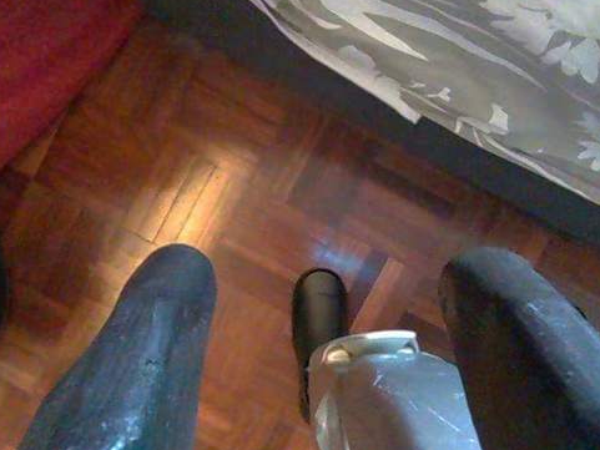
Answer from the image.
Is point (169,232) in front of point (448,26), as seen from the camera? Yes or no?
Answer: No.
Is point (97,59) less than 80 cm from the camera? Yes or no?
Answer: Yes.
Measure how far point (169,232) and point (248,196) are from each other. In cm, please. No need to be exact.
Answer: 11 cm.
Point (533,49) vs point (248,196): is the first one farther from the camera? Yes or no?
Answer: No.
